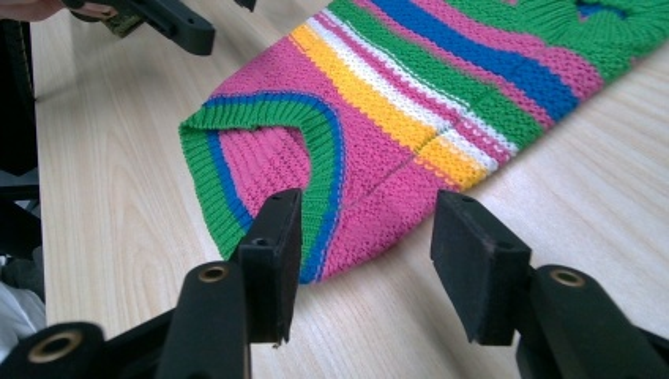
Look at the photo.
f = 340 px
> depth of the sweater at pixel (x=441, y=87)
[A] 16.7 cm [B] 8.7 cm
[A]
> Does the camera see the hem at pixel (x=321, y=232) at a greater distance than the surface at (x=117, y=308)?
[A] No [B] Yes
[A]
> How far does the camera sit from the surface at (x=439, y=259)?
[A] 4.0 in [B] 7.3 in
[A]
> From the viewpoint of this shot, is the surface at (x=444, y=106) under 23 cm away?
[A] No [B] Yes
[B]
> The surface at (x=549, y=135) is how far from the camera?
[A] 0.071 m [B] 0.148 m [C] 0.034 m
[B]
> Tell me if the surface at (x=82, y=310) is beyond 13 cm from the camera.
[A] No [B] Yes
[B]
